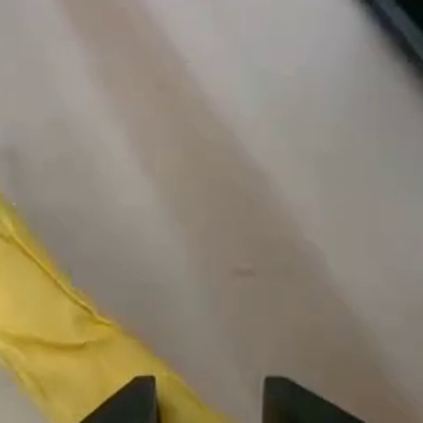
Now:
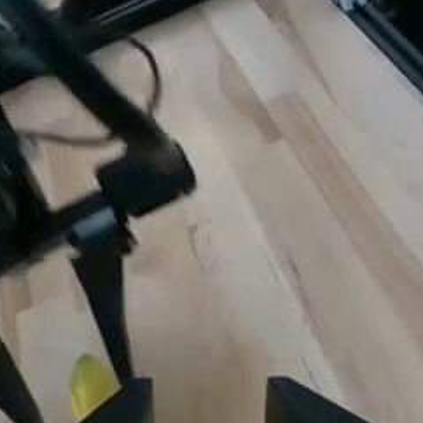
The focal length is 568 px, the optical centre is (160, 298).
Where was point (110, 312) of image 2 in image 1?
moved
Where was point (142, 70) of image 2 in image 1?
out of view
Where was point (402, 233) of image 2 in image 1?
out of view
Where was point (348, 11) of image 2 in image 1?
out of view
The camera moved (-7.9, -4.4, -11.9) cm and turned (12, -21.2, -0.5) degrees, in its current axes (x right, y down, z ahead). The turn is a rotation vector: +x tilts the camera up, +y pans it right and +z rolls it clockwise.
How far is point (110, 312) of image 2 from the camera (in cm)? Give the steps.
Same point in image 1: it moved, so can't triangulate
Estimated depth ≈ 25.9 cm
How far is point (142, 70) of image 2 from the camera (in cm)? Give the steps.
Same point in image 1: out of view, so can't triangulate
Estimated depth ≈ 50.9 cm
